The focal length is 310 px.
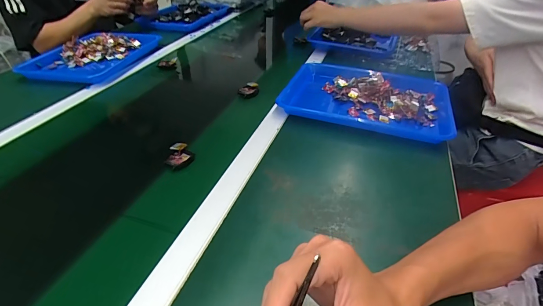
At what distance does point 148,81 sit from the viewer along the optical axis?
30.47 inches

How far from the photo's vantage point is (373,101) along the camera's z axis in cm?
64.3

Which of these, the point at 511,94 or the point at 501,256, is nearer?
the point at 501,256

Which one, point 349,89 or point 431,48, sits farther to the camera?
point 431,48

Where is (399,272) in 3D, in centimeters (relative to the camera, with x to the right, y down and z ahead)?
(11.5, 10.8, 27.9)

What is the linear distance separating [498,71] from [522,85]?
0.229 feet

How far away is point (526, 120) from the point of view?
75.4 cm

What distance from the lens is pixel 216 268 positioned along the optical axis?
0.350 metres

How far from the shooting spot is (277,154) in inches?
20.63

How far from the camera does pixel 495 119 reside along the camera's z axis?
0.783 metres

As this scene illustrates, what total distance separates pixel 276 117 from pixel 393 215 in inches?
11.26

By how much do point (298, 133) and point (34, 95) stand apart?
2.031 ft

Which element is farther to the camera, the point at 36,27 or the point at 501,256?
the point at 36,27

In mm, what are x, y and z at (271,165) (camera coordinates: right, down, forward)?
(0, 20, 493)

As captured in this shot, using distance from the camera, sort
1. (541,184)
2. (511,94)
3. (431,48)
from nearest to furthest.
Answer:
(511,94) < (431,48) < (541,184)

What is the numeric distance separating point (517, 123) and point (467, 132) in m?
0.107

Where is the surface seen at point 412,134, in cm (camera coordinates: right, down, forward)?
(25.4, -3.3, 55.6)

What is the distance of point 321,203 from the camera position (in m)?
0.435

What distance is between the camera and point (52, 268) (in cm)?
90.4

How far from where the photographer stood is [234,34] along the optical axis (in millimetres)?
1322

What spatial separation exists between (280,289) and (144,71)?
0.713 meters

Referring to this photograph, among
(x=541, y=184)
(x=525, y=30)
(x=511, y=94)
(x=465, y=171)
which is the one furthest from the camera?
(x=541, y=184)

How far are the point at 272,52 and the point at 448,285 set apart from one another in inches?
63.81
